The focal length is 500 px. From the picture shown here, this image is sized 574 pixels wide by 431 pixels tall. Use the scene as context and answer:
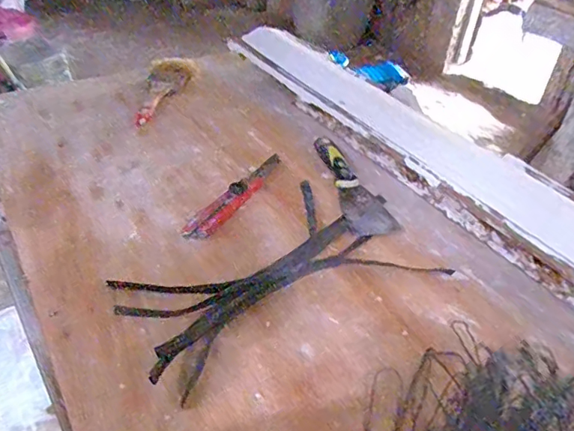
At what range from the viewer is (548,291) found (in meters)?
0.535

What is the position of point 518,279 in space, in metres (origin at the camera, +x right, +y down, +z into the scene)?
(0.239, 0.066, 0.546)

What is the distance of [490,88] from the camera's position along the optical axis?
2.687 metres

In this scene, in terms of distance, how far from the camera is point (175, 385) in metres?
0.411

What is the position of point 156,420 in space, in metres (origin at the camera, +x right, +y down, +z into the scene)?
(-0.103, 0.161, 0.390)

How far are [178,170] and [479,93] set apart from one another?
2449 mm

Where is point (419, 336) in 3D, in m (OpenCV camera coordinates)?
(0.121, 0.112, 0.480)

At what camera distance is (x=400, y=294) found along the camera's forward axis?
51.9 cm

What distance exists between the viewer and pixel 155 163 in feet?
2.127

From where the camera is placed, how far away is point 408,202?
629 mm

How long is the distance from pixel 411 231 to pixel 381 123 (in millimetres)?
178

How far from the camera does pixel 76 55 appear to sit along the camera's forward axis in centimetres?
232.0

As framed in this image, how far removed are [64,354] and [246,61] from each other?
612 mm

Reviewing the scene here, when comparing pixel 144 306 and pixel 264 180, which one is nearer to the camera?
pixel 144 306

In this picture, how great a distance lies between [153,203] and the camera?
58.7 cm

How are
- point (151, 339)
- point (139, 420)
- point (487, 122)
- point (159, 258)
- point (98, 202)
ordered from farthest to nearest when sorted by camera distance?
1. point (487, 122)
2. point (98, 202)
3. point (159, 258)
4. point (151, 339)
5. point (139, 420)

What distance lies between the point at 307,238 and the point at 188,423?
0.800 feet

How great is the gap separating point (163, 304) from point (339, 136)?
37.4 cm

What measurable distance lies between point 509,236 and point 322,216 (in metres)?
0.198

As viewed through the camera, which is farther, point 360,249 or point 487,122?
point 487,122

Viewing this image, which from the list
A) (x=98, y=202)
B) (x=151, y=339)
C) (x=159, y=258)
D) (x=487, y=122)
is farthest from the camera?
(x=487, y=122)

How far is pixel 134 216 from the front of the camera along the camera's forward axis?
0.565 meters

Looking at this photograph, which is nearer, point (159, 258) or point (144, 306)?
point (144, 306)
